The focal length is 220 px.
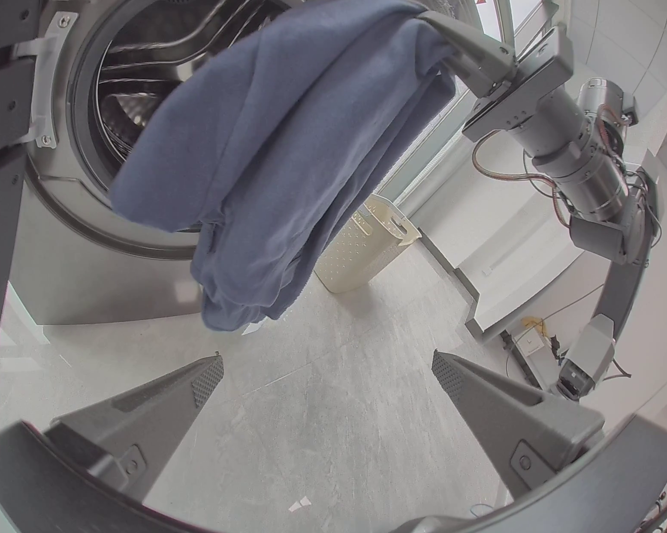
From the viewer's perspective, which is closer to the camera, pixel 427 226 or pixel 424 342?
pixel 424 342

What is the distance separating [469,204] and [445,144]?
667mm

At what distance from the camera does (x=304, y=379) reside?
580 millimetres

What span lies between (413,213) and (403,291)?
113.3cm

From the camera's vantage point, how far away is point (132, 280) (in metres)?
0.29

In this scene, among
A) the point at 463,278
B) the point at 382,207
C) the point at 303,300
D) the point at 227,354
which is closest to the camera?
the point at 227,354

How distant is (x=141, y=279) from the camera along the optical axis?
0.30 metres

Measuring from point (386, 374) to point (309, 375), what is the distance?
1.094 feet

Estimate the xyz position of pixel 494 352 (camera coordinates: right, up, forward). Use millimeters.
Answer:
(1480, -819, 1747)

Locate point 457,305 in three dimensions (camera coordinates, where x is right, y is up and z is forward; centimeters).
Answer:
(110.2, -36.2, 184.4)

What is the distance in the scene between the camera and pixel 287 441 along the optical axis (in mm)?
442

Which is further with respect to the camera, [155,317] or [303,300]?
[303,300]

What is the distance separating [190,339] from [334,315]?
50.1 cm

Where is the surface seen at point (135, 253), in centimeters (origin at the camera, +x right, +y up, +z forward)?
(-28.9, 1.2, 25.6)

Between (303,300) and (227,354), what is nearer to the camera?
(227,354)

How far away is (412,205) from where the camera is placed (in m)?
2.05

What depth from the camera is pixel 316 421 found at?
51.8cm

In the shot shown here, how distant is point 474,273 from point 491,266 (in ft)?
0.67

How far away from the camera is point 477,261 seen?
221.1 centimetres

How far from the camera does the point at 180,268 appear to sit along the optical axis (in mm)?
338

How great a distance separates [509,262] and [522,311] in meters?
0.87

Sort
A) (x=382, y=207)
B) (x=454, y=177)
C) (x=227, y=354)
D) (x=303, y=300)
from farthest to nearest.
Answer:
1. (x=454, y=177)
2. (x=382, y=207)
3. (x=303, y=300)
4. (x=227, y=354)

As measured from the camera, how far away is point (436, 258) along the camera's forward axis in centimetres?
233.0
